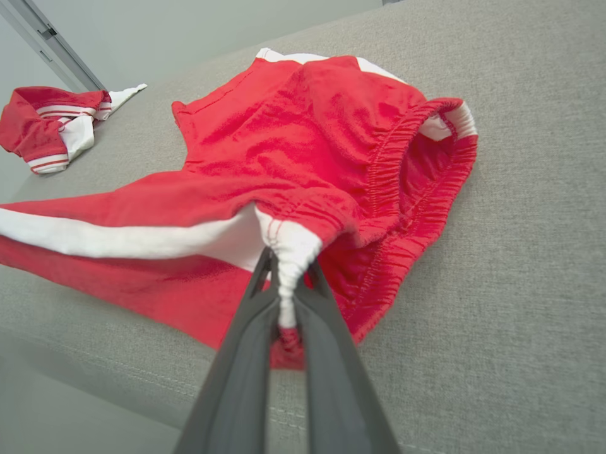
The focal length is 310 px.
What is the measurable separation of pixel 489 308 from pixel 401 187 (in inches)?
3.01

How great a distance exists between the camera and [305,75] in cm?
23.6

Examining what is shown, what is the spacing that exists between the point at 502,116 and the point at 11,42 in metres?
1.164

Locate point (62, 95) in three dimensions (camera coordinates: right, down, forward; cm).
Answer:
(-38.2, -21.1, 45.6)

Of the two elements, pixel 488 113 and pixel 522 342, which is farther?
pixel 488 113

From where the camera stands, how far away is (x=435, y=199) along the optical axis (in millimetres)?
184

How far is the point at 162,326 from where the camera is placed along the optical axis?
23.1 centimetres

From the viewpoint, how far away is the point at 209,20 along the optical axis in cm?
80.0

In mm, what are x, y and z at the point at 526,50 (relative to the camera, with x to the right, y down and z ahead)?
(170, -135, 243)

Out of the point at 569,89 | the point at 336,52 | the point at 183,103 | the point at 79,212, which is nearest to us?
the point at 79,212

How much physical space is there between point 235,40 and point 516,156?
0.854 meters

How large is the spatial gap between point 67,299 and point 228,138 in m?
0.224

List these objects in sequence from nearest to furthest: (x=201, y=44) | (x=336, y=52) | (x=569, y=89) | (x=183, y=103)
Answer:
(x=569, y=89), (x=336, y=52), (x=183, y=103), (x=201, y=44)

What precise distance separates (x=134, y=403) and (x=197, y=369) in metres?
0.071

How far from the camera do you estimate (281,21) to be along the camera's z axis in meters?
0.774

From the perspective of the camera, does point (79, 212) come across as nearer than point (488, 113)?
Yes

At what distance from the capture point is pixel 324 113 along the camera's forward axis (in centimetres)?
21.3

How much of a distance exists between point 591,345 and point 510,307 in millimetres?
33

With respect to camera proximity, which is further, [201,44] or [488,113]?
[201,44]

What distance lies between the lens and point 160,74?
3.164 ft

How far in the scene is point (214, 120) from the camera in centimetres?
30.9

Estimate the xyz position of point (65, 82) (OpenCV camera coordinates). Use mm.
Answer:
(-736, -449, 887)

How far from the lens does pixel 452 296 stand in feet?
0.557
